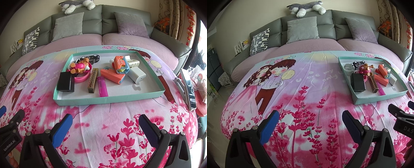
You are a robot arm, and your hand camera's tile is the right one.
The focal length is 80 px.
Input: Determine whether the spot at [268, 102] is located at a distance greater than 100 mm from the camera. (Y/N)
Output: Y
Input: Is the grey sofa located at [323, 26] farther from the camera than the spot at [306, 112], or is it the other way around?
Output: grey sofa located at [323, 26]
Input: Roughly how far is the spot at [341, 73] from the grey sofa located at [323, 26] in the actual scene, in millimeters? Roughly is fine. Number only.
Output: 974
